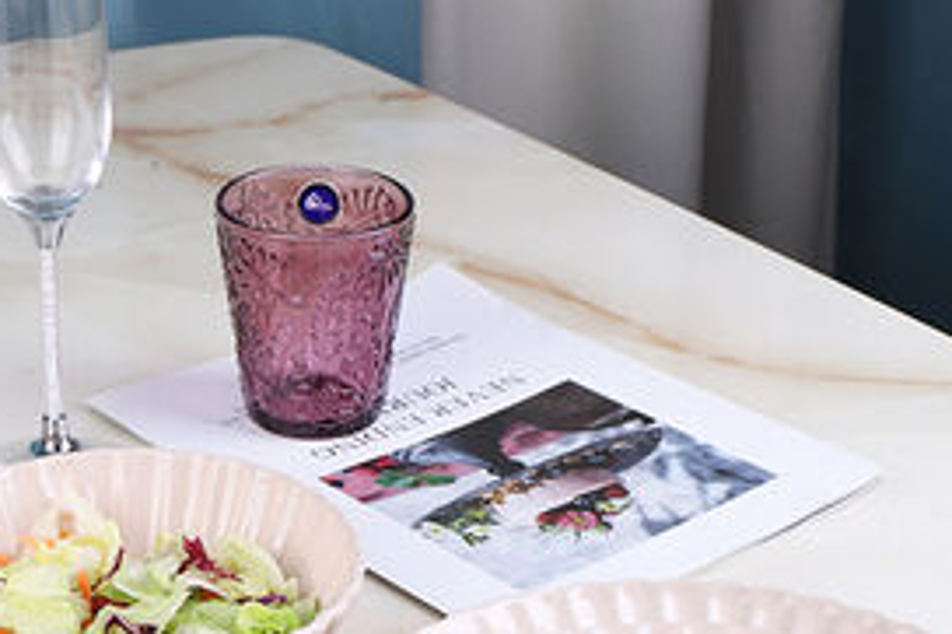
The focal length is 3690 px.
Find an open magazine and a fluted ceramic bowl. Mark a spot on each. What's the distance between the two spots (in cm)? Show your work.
Open magazine: at (519, 457), depth ≈ 155.0 cm
Fluted ceramic bowl: at (141, 523), depth ≈ 142.2 cm
Difference across the image ≈ 15.4 cm
Depth difference = 155.0 - 142.2 = 12.8 cm
Total distance = √(difference across the image² + depth difference²) = √(15.4² + 12.8²) = 20.0 cm
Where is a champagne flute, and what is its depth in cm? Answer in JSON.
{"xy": [40, 89], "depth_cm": 146.2}
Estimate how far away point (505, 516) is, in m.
1.499
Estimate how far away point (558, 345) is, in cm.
165.7
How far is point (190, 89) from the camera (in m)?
1.974
